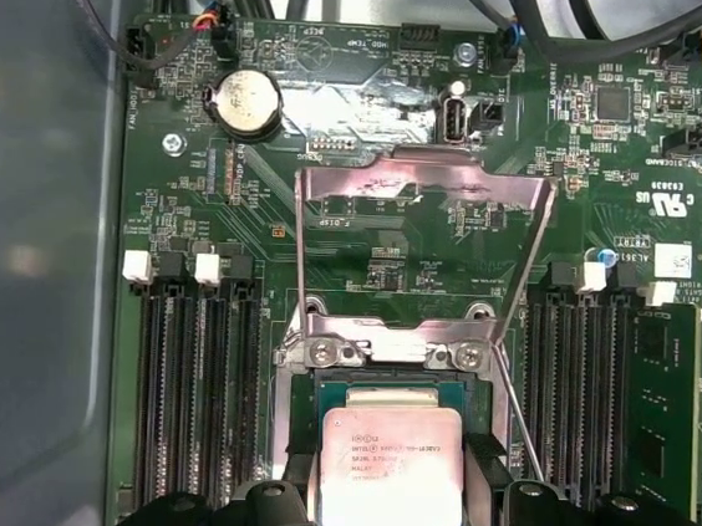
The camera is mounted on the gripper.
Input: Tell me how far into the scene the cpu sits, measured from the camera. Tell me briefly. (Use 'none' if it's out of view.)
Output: 14 cm or so.
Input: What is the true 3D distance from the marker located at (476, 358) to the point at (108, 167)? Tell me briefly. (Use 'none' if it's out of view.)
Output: none
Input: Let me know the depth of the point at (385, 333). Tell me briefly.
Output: 16 cm, roughly.
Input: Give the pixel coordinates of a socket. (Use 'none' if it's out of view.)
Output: (377, 353)
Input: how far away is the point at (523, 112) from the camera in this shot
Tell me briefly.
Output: Approximately 17 cm.
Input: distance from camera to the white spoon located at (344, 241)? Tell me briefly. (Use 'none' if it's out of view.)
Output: none
